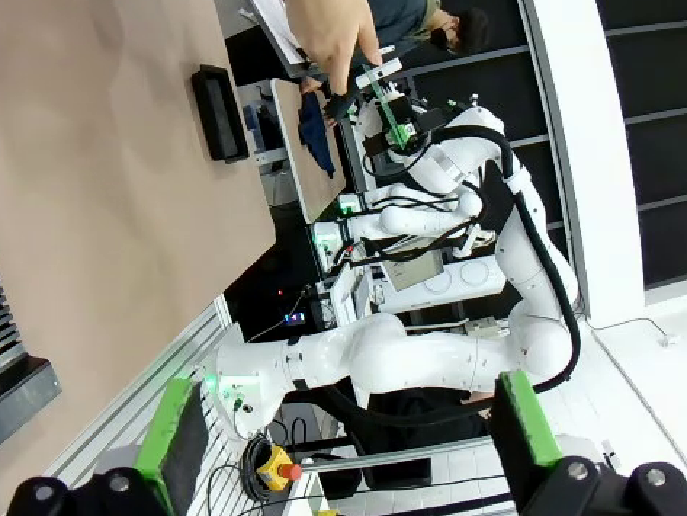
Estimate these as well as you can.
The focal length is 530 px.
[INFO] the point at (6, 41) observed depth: 43 cm
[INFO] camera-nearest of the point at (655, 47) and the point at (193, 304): the point at (193, 304)
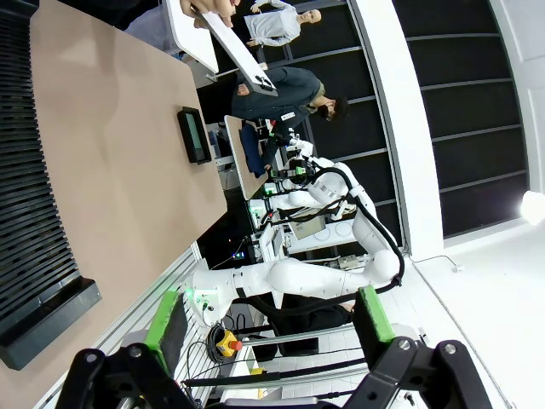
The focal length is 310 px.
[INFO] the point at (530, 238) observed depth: 389 cm
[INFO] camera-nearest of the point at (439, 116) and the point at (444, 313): the point at (444, 313)
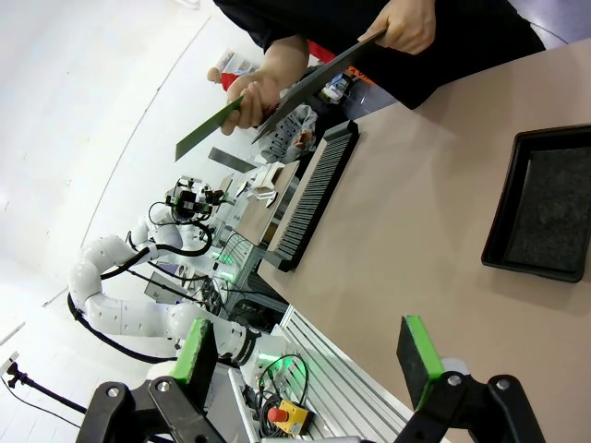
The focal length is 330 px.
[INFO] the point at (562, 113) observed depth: 33 cm
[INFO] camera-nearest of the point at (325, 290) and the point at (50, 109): the point at (325, 290)
